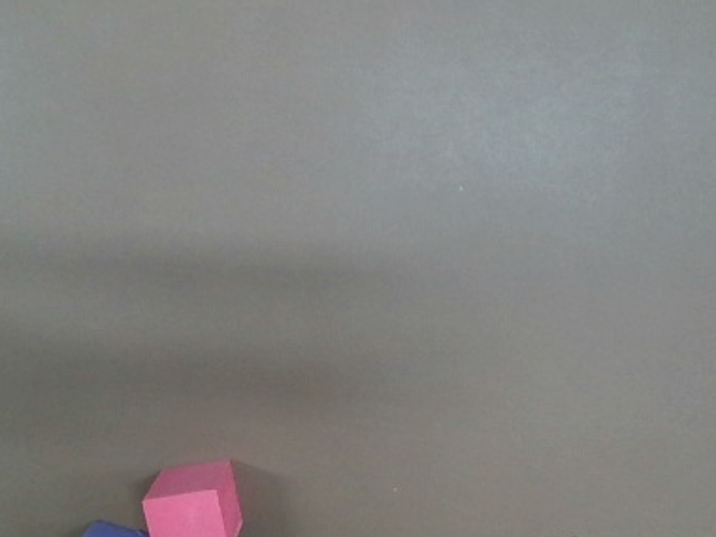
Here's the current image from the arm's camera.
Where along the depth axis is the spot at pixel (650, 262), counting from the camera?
Looks like 580 millimeters.
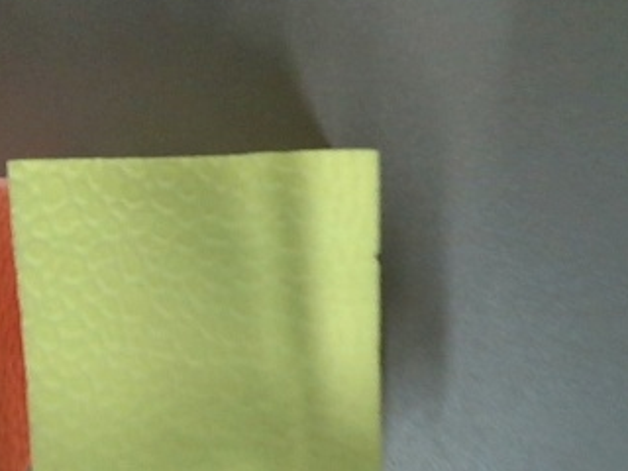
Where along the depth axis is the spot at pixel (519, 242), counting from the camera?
Looks like 192 millimeters.
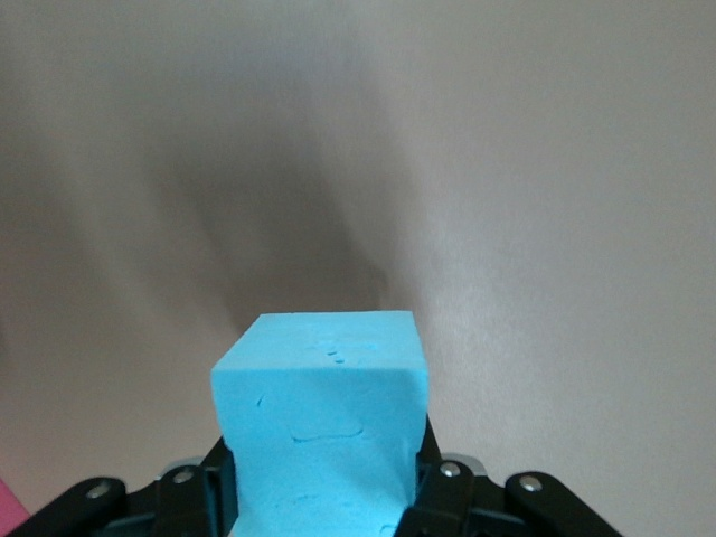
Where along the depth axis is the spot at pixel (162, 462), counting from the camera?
Looks like 236 millimeters.
